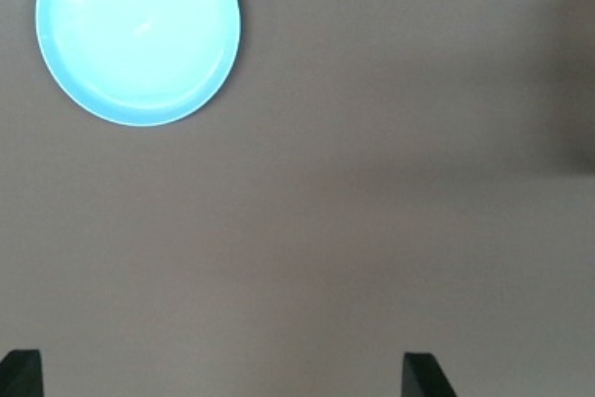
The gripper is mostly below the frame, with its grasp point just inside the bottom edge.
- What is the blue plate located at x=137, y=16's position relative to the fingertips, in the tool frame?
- Left by 102 millimetres / up by 155 millimetres / forward by 407 millimetres
